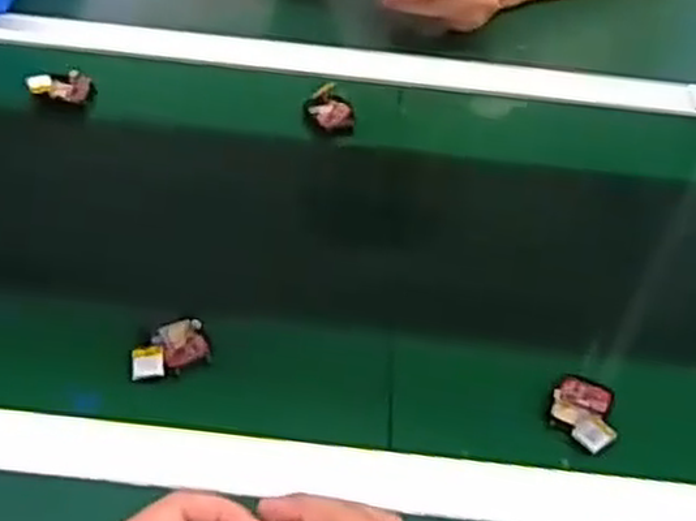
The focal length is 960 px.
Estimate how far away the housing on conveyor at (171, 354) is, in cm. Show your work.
Edge pixels: (129, 364), (209, 337)
True size ≈ 5.5 cm
Size in the image = √((209 - 129)² + (364 - 337)²) = 84 px
Distance from the camera = focal length · true size / size in the image = 960 · 5.5 / 84 = 62.9 cm
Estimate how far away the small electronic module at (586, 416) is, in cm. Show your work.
Edge pixels: (585, 379), (585, 454)
True size ≈ 4.8 cm
Size in the image = 454 - 379 = 75 px
Distance from the camera = focal length · true size / size in the image = 960 · 4.8 / 75 = 61.4 cm
